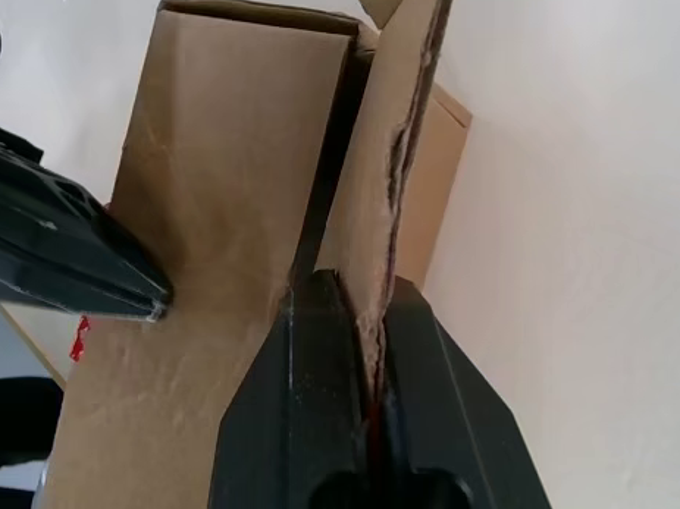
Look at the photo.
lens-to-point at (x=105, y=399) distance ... 13.1cm
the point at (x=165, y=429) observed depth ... 12.1cm
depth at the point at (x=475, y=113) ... 19.6cm
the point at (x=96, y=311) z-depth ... 12.6cm
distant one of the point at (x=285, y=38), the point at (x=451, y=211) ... The point at (x=451, y=211)
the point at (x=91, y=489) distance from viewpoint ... 12.6cm
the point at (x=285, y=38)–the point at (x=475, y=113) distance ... 9.9cm
